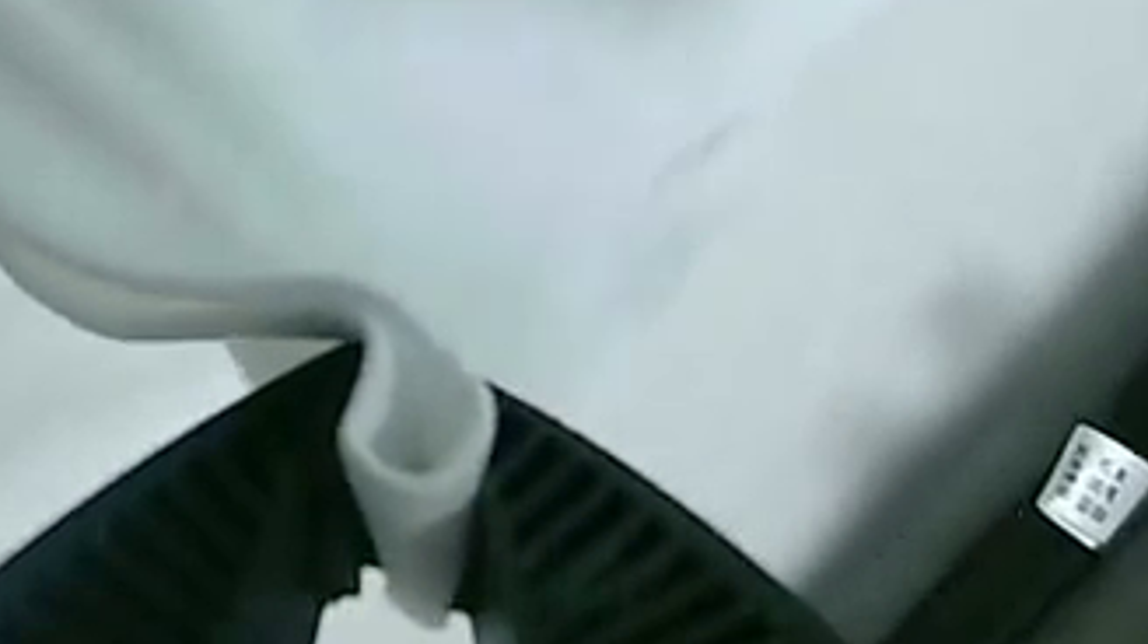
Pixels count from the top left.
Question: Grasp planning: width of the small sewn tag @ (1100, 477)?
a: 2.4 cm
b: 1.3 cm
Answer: b

